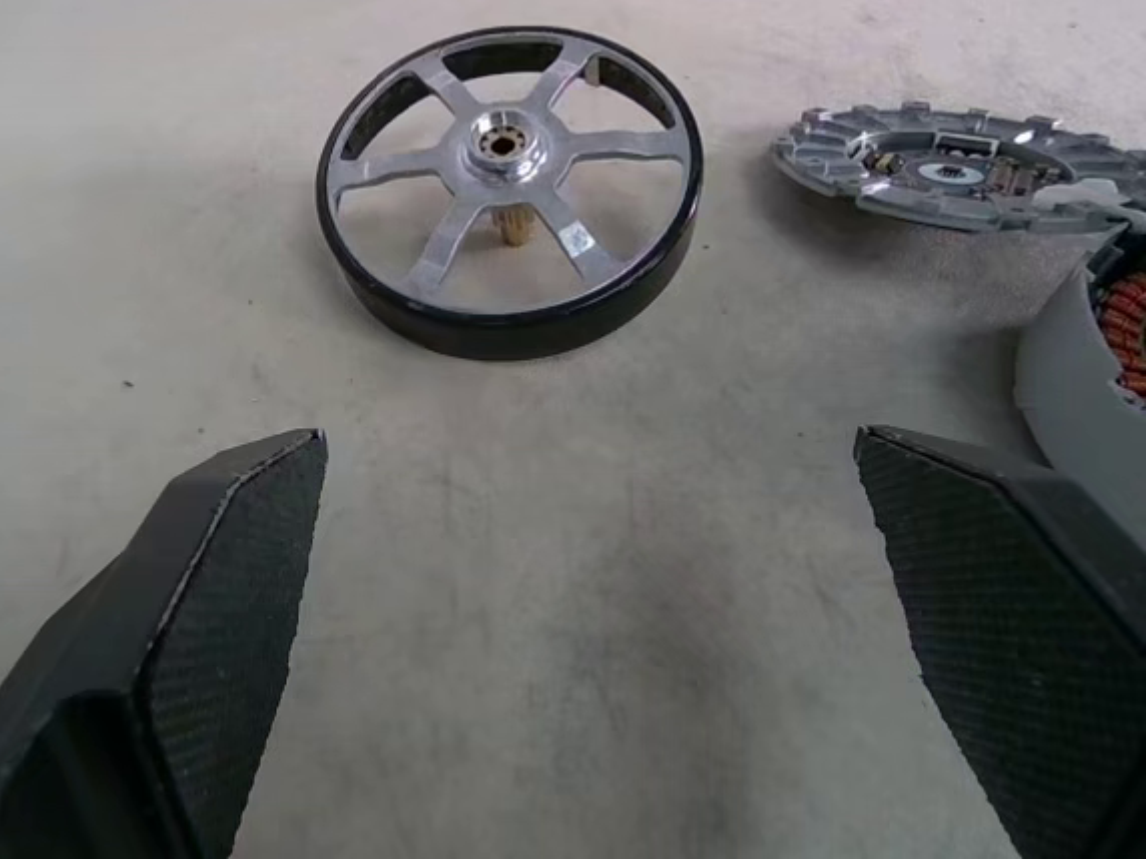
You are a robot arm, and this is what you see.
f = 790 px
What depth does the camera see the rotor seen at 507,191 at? 14.7 centimeters.
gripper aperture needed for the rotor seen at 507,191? 7.4 centimeters.
